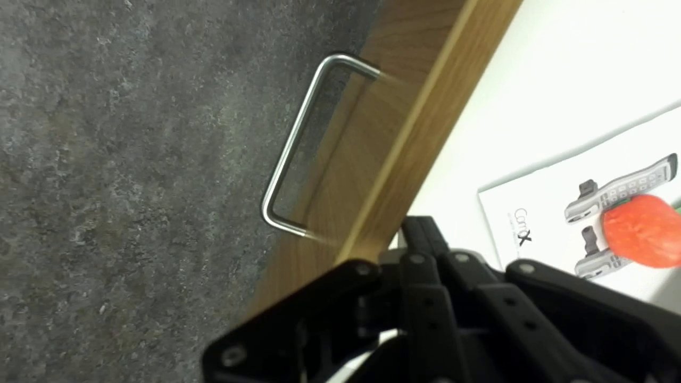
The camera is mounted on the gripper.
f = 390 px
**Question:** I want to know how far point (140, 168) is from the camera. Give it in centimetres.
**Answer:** 100.3 cm

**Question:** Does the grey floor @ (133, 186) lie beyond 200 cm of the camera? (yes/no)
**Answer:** no

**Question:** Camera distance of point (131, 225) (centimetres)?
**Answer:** 105.6 cm

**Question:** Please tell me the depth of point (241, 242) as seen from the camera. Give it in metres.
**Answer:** 1.112 m

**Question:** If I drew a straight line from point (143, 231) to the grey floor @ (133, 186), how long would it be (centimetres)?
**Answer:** 13.1 cm

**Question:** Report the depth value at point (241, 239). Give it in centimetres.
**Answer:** 110.9 cm

